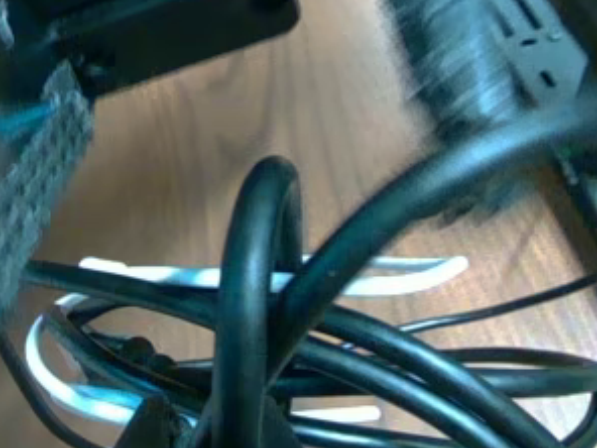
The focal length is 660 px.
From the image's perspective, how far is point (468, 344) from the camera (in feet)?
1.253

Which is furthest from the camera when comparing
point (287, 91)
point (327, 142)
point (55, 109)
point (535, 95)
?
point (287, 91)

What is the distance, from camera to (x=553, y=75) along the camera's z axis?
0.444 metres

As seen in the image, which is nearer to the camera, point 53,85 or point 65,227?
point 53,85

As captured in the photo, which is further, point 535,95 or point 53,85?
point 535,95

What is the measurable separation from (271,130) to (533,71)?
7.05 inches

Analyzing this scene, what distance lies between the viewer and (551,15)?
48.3 centimetres

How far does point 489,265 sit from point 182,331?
0.623 ft

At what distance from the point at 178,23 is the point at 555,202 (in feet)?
1.109

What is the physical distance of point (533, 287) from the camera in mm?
396

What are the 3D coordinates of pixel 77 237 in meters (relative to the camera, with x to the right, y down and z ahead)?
(-0.155, 0.009, 0.444)

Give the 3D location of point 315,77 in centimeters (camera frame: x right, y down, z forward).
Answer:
(1.1, -11.2, 50.4)

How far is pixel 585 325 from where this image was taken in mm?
381

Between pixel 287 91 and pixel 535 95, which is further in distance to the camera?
pixel 287 91

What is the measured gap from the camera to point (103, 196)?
18.14 inches

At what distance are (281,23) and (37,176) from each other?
65 mm

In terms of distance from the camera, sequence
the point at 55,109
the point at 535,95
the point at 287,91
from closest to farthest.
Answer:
the point at 55,109
the point at 535,95
the point at 287,91

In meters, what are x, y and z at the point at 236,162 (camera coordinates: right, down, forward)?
(-0.045, -0.044, 0.465)

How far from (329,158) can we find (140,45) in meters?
0.321

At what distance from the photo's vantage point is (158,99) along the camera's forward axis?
1.665 feet

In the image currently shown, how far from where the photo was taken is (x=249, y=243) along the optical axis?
0.254 feet

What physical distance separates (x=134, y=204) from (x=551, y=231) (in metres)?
0.270

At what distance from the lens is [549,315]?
0.386m
